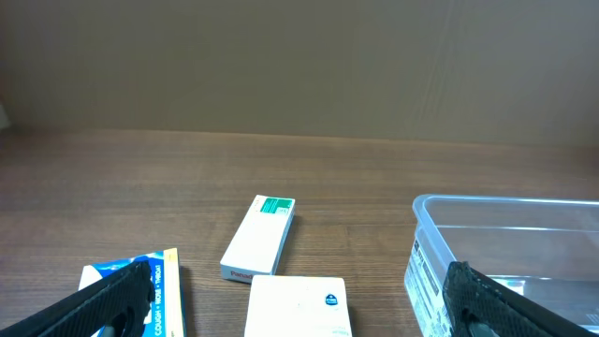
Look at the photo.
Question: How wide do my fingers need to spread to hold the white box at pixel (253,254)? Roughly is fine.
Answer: 5 cm.

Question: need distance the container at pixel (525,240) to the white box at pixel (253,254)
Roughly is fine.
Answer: 27 cm.

